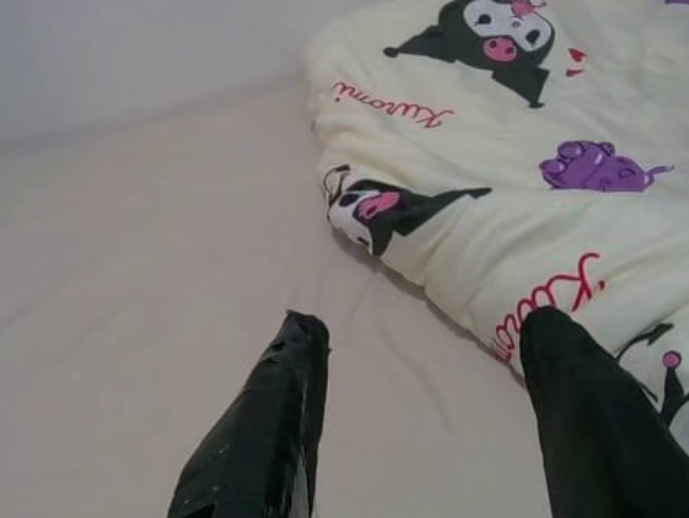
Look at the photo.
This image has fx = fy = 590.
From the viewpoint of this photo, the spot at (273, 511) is 6.3 cm away.
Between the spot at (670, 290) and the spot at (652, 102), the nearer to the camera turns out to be the spot at (670, 290).
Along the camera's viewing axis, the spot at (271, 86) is 89.0 cm out.
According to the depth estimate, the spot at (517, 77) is 69.4 cm from the camera.
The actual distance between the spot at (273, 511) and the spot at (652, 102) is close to 69.4 cm.
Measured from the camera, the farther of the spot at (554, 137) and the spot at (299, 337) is the spot at (554, 137).
